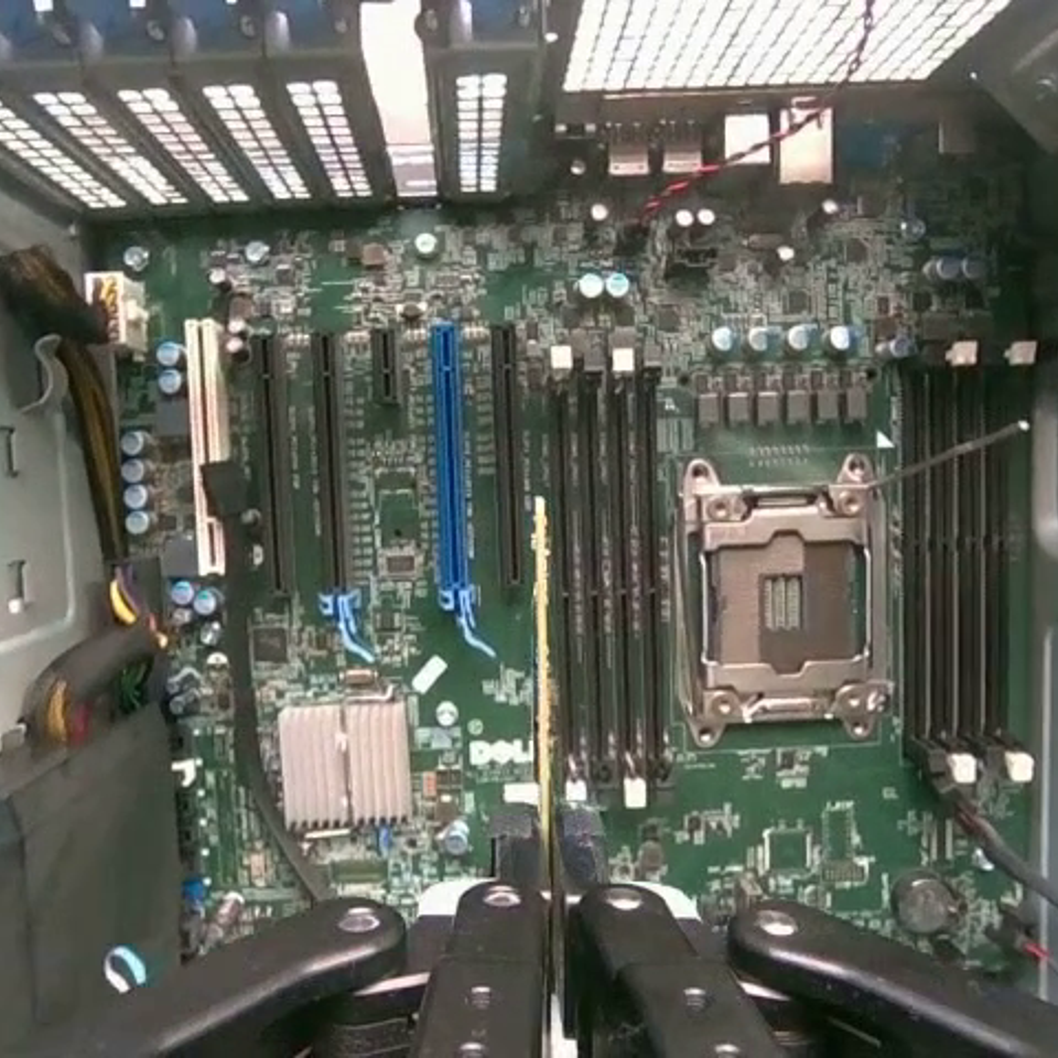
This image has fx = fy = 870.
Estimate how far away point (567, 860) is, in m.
0.132
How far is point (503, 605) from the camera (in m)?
0.310
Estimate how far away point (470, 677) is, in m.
0.312
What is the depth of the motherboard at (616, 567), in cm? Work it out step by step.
Physical size ≈ 30.6 cm
Opposite edges: (167, 597), (1025, 540)
Size in the image = √((1025 - 167)² + (597 - 540)²) = 860 px
Depth = focal length × physical size / size in the image = 870 × 30.6 / 860 = 31.0 cm
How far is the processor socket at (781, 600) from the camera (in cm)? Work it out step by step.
Physical size ≈ 8.4 cm
Opposite edges: (777, 485), (786, 720)
Size in the image = √((786 - 777)² + (720 - 485)²) = 235 px
Depth = focal length × physical size / size in the image = 870 × 8.4 / 235 = 31.1 cm
